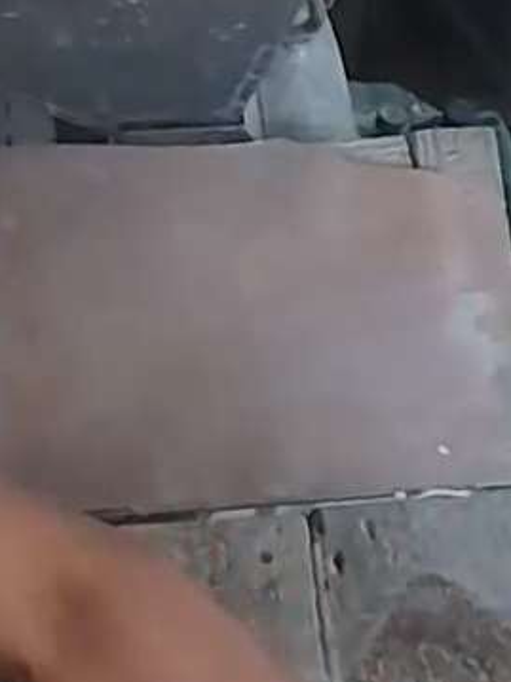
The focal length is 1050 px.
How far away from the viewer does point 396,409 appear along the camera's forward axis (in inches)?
24.47

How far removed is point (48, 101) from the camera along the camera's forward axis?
619 millimetres

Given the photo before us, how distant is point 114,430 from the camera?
1.997 feet

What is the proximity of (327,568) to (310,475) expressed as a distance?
2.15 inches

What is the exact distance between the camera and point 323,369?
62.5 centimetres

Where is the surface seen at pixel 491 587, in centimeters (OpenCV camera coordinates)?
(12.7, 13.1, 57.9)

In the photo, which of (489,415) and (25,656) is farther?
(489,415)

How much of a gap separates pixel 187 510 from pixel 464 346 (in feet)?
0.618

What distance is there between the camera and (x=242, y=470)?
24.00 inches

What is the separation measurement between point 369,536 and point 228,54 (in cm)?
27.9

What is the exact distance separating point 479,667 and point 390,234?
248 millimetres

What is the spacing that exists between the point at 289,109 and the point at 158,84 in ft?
0.314

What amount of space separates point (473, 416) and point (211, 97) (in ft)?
0.817

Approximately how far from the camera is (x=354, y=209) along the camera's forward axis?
0.637 m

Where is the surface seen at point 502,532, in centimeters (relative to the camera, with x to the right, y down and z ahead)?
(13.8, 10.6, 59.7)

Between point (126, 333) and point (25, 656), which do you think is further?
point (126, 333)

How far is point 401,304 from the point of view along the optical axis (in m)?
0.632

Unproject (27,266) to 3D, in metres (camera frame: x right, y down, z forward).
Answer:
(-0.133, -0.044, 0.616)

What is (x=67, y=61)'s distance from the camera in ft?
1.859

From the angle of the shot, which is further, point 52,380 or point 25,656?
point 52,380

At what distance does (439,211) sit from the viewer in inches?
25.38
